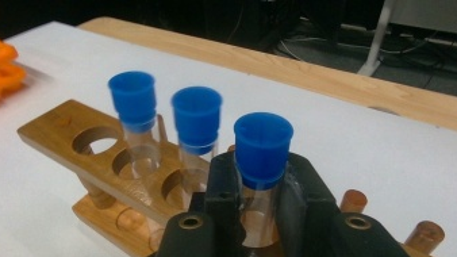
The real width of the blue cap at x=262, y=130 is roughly 1.2 cm.
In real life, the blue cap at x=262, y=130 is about 1.9 cm long.
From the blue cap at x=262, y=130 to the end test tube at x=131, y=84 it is 5.9 cm.
